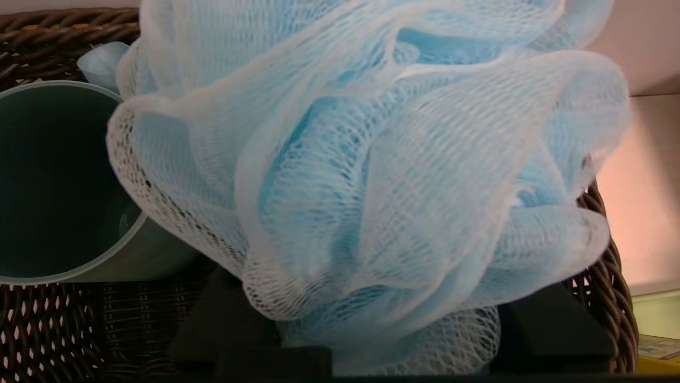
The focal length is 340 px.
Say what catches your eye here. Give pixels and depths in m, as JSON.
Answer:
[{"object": "blue-grey cup", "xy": [59, 186], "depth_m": 0.163}]

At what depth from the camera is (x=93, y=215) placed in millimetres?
187

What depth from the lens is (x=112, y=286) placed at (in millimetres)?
207

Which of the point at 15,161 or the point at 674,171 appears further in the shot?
the point at 674,171

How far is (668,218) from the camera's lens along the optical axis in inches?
10.81

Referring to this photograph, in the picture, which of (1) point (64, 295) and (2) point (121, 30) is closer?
(2) point (121, 30)

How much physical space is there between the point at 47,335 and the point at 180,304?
63 mm

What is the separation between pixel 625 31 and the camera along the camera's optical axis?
214mm

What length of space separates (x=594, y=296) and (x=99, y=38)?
0.255 metres

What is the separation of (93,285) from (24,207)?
0.254 ft

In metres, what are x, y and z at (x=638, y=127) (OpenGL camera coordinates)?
(0.264, 0.054, -0.296)

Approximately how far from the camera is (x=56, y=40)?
152mm

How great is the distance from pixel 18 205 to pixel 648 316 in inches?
15.26

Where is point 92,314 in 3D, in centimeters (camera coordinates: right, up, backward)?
(-14.3, -7.4, -19.9)

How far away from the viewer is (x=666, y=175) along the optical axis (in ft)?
0.938

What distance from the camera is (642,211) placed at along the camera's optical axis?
0.899ft

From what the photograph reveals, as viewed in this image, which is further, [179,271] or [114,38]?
[179,271]

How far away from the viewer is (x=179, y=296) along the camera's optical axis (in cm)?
21.1
